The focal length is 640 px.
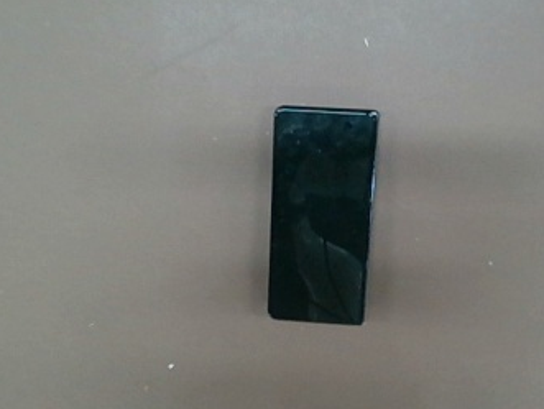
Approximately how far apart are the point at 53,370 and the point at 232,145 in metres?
0.234

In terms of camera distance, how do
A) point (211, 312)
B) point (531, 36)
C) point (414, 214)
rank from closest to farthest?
point (531, 36)
point (414, 214)
point (211, 312)

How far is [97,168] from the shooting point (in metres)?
0.469

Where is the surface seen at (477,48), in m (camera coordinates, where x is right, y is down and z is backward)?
(0.138, -0.104, -0.421)

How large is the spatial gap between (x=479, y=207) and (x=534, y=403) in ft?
0.543

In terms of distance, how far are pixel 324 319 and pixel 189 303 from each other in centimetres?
10.4

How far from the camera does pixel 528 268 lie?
452 mm

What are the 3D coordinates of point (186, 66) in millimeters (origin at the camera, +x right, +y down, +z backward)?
(-58, -94, -446)

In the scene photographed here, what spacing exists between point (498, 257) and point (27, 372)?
14.88 inches

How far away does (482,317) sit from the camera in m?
0.465

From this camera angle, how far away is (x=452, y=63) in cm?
42.6

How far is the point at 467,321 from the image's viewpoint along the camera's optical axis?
0.467 metres

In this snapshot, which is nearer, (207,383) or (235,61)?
(235,61)

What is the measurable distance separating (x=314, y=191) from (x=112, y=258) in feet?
0.532

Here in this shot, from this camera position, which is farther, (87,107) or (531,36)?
(87,107)

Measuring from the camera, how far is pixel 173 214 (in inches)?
18.59

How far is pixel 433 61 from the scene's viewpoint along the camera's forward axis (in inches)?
16.82

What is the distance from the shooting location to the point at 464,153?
43.9 cm

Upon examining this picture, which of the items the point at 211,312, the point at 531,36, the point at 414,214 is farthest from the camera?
the point at 211,312

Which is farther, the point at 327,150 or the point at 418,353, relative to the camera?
the point at 418,353

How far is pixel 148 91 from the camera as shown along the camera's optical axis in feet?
1.484

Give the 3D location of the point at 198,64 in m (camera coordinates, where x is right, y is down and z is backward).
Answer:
(-0.050, -0.095, -0.445)

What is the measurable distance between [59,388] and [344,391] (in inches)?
8.96
